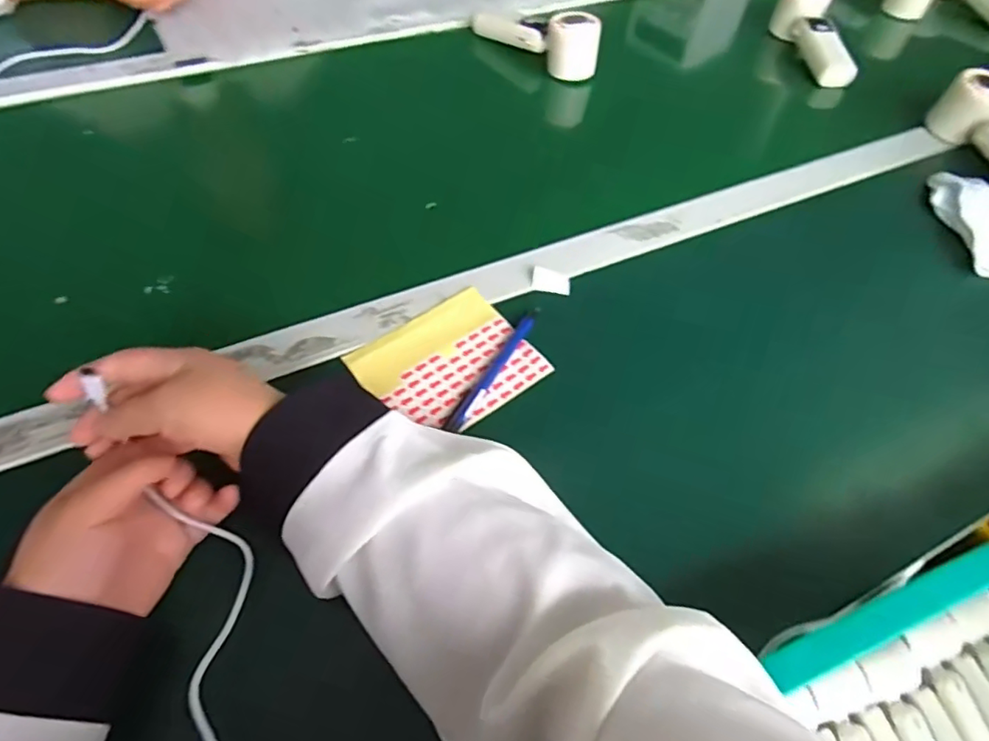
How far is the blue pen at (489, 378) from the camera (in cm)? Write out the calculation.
Opposite edges: (535, 311), (447, 431)
True size parallel to the image plane ~ 10.9 cm
Apparent size = sqrt((535 - 447)**2 + (431 - 311)**2) = 149 px
Focal length ~ 570 px
Distance from the camera = focal length * true size / apparent size = 570 * 10.9 / 149 = 41.7 cm
